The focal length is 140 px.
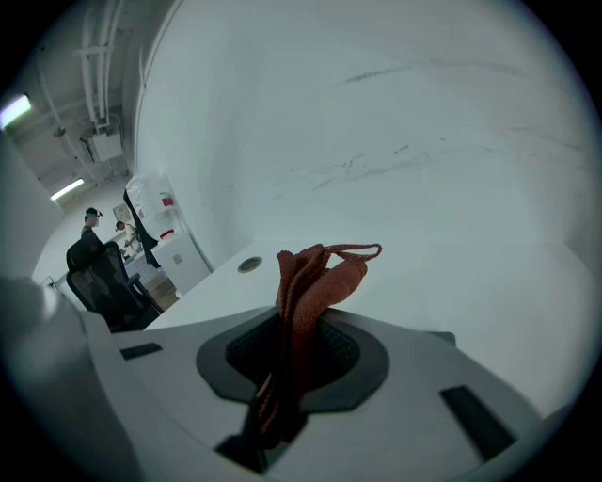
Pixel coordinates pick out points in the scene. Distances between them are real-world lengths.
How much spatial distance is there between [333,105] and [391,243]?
0.885 ft

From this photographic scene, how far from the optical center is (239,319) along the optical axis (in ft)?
0.249

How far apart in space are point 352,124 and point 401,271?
246mm

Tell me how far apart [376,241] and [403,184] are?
0.388 feet

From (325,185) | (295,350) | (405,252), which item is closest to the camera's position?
(295,350)

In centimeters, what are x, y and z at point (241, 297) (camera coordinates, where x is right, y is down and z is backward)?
(-11.3, 11.3, -24.7)

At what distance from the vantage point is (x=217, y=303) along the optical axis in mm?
245

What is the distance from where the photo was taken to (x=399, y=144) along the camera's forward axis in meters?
0.171

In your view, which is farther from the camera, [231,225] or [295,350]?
[231,225]

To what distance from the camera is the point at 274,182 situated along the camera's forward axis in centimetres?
32.3

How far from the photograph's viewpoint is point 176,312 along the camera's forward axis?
242 millimetres

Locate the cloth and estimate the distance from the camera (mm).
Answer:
[308, 292], 94 mm

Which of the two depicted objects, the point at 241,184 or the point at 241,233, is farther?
the point at 241,233

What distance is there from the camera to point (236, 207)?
443 mm

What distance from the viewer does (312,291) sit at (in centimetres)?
9.4

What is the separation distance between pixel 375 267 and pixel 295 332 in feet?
0.587

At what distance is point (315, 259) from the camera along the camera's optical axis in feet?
0.348

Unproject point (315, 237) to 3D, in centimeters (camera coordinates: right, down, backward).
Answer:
(3.5, 0.1, -33.7)
